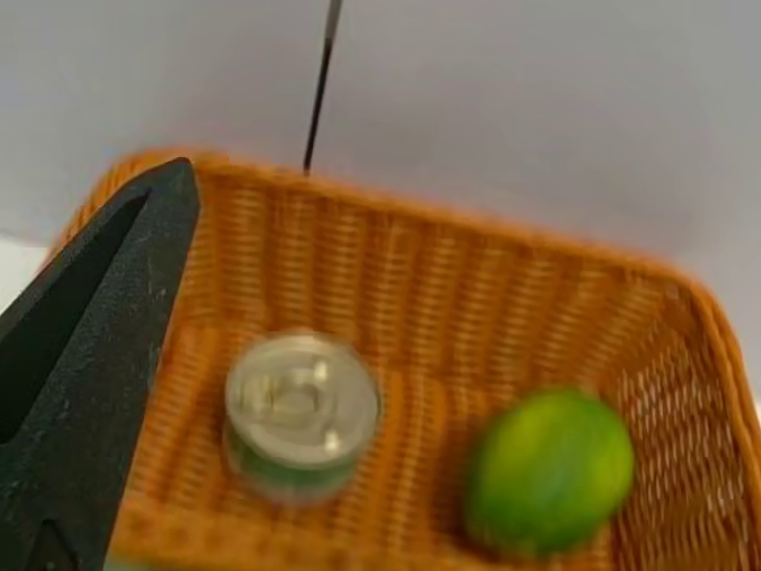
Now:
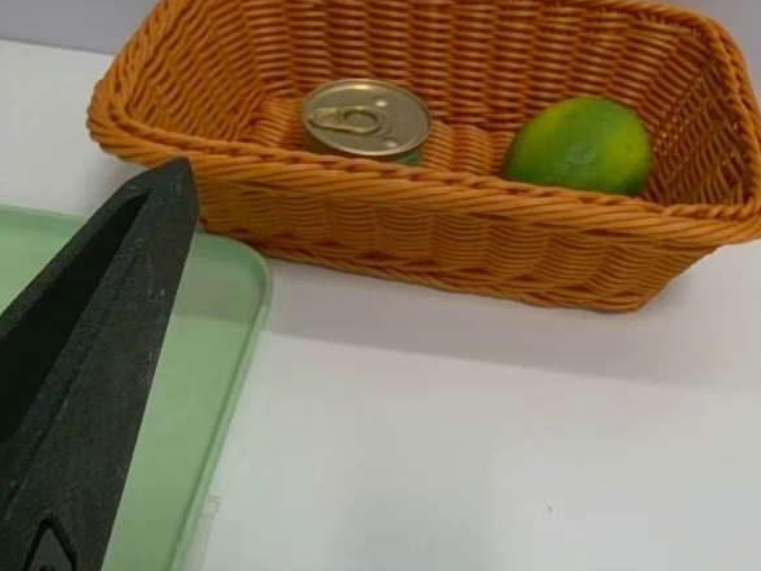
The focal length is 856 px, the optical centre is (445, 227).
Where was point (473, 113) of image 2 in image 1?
[425, 363]
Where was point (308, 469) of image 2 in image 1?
out of view
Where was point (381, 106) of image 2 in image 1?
[323, 378]
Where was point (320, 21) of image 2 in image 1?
[256, 247]
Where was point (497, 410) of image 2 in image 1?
out of view
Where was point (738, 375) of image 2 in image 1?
out of view
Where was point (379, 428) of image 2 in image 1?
out of view
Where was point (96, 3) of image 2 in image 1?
out of view
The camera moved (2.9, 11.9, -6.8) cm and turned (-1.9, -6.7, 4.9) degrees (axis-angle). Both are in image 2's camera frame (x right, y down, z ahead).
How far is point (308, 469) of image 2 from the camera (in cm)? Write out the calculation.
Same point in image 1: out of view, so can't triangulate
Depth by eye ~ 34.3 cm
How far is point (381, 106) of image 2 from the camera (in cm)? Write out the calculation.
Same point in image 1: (323, 378)
Lens distortion: small
Corrected for the turn = (323, 378) rotated by (1.9, 6.7, -4.9) degrees = (436, 353)
Shift in y = 353 - 106 = 247 px
Pixels from centre = 353 - 227 = 126 px
Depth = (focal length * move down - pixels from centre * move ahead) / shift = (856 * 11.9 - 126 * (-6.8)) / 247 = (10186.4 - (-856.8)) / 247 = 11043.2 / 247 = 44.7 cm
